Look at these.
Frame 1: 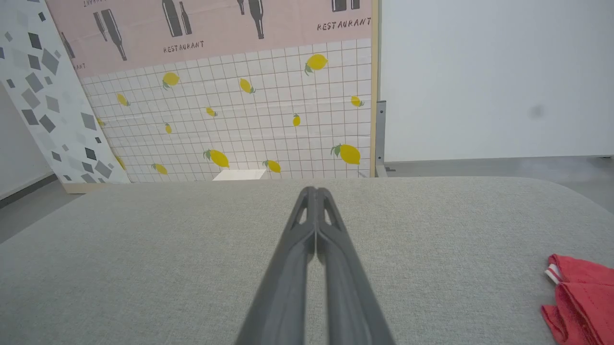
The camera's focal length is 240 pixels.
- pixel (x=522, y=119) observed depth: 94 centimeters
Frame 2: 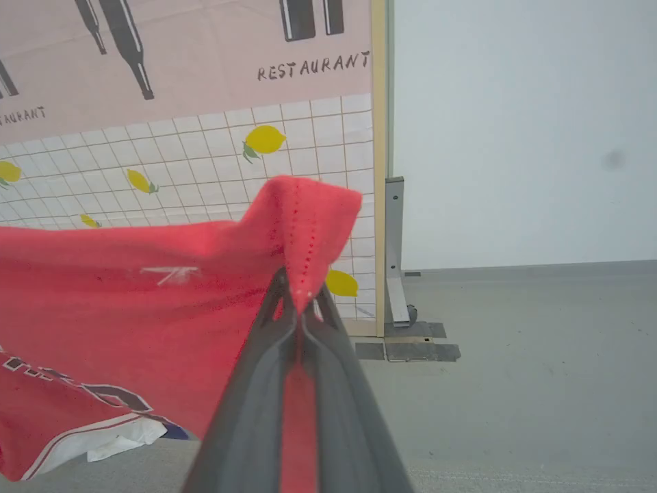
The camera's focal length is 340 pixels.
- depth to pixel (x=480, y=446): 66 centimeters
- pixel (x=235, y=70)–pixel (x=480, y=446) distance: 80 centimeters
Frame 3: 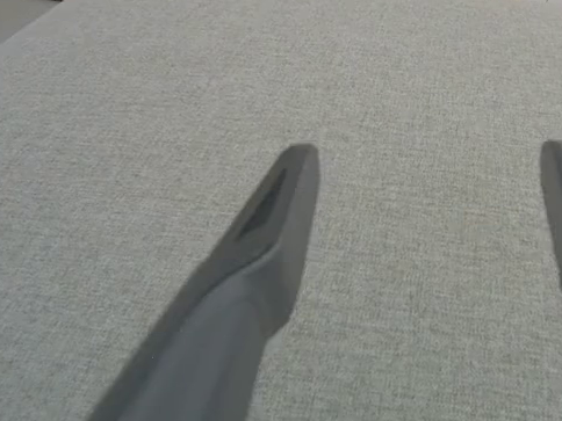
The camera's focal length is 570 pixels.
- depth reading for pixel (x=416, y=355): 20 centimeters
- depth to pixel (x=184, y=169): 28 centimeters
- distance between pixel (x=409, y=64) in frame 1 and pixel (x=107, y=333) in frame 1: 110 centimeters
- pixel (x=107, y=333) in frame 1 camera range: 23 centimeters
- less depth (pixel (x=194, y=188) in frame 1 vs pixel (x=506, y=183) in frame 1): pixel (x=506, y=183) in frame 1
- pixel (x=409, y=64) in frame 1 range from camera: 92 centimeters
